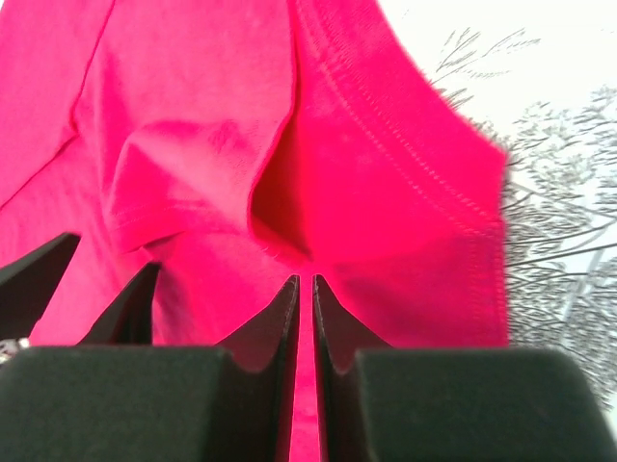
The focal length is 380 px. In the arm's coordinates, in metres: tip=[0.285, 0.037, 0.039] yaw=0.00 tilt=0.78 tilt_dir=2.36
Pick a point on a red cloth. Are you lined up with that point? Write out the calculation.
Red cloth: at (247, 143)
Where the gripper would land if it went straight down: (340, 261)
Offset right in the picture ~ -0.036 m
Offset up in the picture ~ 0.051 m
Picture right, in the arm's axes = (cos(yaw), sin(yaw)) = (cos(0.00), sin(0.00)) = (1.000, 0.000)
Picture up, in the arm's axes = (-sin(yaw), cos(yaw)) = (0.000, 1.000)
Move = offset right * picture right + offset up * picture up = -0.036 * (1.000, 0.000) + 0.051 * (0.000, 1.000) = (-0.036, 0.051) m
Goal = tip + move = (0.285, 0.037) + (-0.036, 0.051) = (0.249, 0.088) m
Distance to move = sqrt((-0.036)**2 + 0.051**2) = 0.062 m
Lined up (within 0.02 m)? 0.062 >= 0.02, so no
